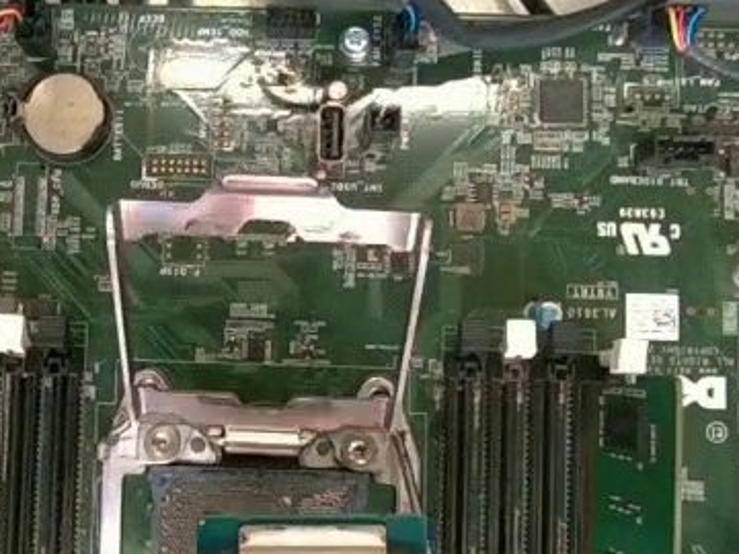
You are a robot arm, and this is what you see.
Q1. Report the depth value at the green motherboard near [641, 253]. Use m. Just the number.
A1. 0.209

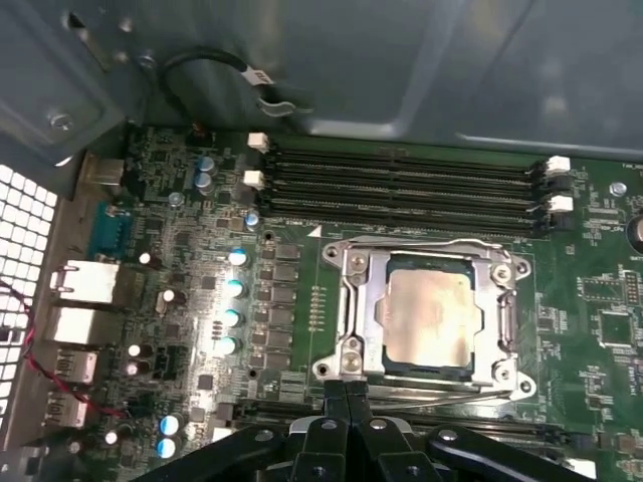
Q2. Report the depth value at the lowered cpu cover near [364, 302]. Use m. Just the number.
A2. 0.186

